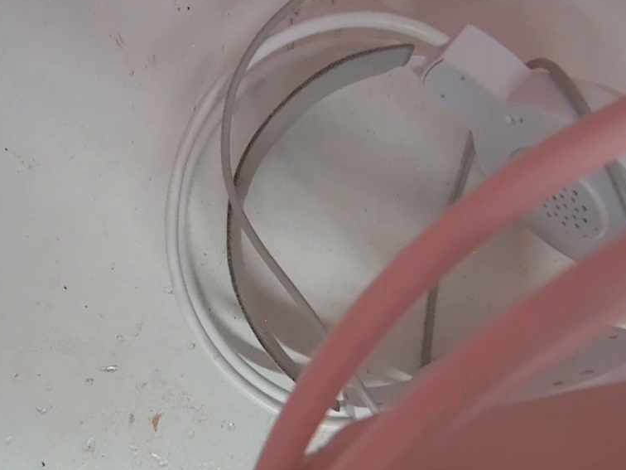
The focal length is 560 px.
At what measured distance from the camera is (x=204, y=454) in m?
0.278

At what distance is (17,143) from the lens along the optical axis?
0.259m

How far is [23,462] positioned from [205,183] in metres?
0.161

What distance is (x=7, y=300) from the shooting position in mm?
255

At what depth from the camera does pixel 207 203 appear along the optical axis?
0.284m

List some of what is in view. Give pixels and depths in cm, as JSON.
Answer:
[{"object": "white headphones", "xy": [493, 94], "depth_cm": 26.1}]

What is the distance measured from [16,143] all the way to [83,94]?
0.039m

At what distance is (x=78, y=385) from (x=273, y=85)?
0.174 metres

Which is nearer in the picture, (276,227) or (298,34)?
(298,34)

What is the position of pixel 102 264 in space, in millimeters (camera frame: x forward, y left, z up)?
(268, 106, -14)

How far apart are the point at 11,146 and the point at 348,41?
0.174 meters

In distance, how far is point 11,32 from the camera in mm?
260

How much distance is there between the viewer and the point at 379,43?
0.307 meters

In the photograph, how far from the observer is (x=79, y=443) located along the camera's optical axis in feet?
0.858

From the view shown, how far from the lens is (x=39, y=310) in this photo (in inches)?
10.18

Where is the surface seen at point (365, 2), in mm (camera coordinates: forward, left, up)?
(310, -25, 111)
